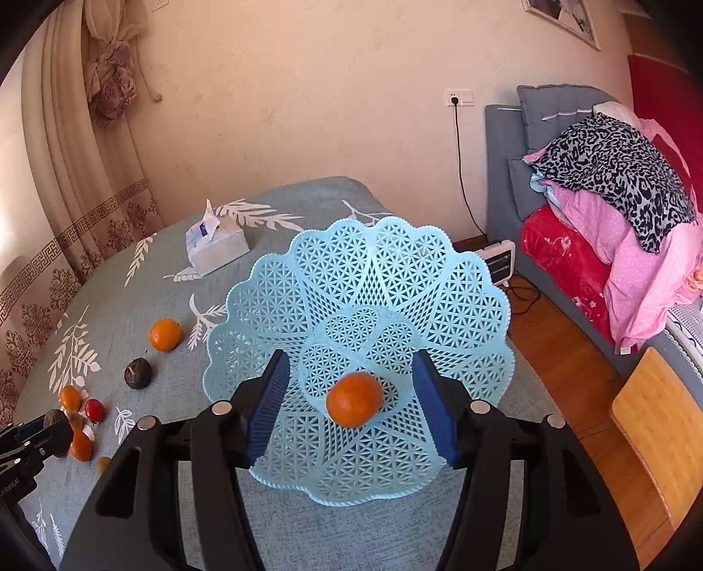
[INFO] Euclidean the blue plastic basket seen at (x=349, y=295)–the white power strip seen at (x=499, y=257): 1149 millimeters
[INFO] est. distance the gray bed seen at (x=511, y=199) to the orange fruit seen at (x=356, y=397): 1432 millimeters
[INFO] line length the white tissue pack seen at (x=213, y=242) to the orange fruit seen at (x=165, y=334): 160 millimeters
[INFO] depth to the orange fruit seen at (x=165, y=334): 256 millimeters
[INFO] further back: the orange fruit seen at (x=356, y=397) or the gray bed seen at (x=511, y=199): the gray bed
